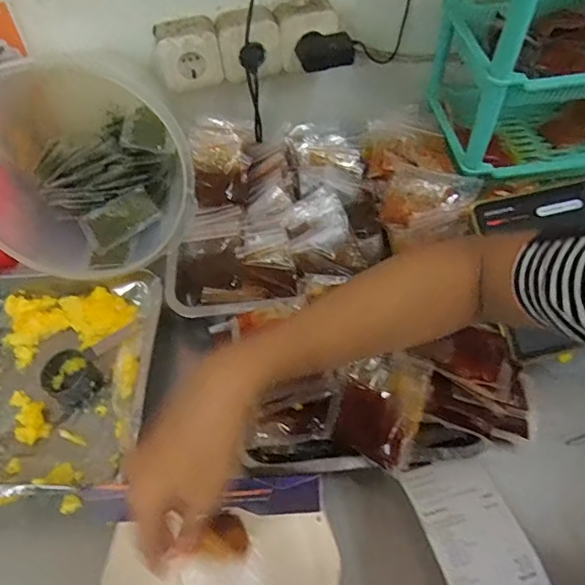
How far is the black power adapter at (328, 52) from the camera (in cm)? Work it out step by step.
Edges: (294, 52), (355, 52)
Real size ≈ 8.1 cm
Size in pixels = 355 − 294 = 61 px
Focal length ≈ 510 px
Distance from the camera = focal length × real size / size in pixels = 510 × 8.1 / 61 = 67.7 cm
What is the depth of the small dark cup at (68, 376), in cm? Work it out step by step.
Edges: (49, 358), (93, 398)
Real size ≈ 6.7 cm
Size in pixels = √((93 − 49)² + (398 − 358)²) = 59 px
Distance from the camera = focal length × real size / size in pixels = 510 × 6.7 / 59 = 57.9 cm
